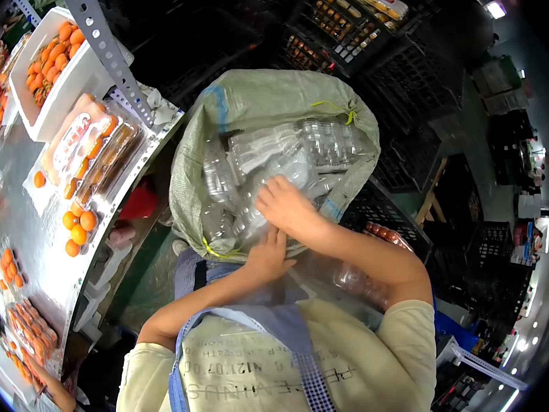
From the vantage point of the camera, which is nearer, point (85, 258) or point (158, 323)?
point (158, 323)

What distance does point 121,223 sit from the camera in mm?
835

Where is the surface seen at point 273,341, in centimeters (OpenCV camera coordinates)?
(0.2, 17.5, 23.3)

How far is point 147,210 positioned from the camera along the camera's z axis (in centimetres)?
95.6

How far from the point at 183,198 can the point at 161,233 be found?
107.8 centimetres

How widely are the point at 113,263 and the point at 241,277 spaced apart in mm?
832

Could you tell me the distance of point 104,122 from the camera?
11.28 inches

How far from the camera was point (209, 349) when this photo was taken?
0.21 meters

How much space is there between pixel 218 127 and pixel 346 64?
57.3cm

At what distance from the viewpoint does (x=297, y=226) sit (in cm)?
32.5

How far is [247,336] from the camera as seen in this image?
0.24m

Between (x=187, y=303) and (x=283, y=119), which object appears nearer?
(x=187, y=303)

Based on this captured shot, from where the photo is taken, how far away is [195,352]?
7.69 inches

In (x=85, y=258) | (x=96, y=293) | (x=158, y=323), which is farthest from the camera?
(x=96, y=293)

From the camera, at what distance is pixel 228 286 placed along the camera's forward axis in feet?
1.11

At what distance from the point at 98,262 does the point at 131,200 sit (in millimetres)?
414

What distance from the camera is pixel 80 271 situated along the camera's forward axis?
1.190 feet

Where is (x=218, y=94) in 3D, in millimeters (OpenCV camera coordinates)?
(-110, -223, 371)

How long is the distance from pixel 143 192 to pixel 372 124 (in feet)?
3.06

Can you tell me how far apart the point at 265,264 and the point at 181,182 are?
21.9cm

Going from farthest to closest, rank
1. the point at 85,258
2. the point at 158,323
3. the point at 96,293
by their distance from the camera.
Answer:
1. the point at 96,293
2. the point at 85,258
3. the point at 158,323

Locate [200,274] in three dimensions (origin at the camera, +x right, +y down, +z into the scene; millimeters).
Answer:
(-187, 176, 497)

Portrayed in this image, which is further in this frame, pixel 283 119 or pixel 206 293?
pixel 283 119
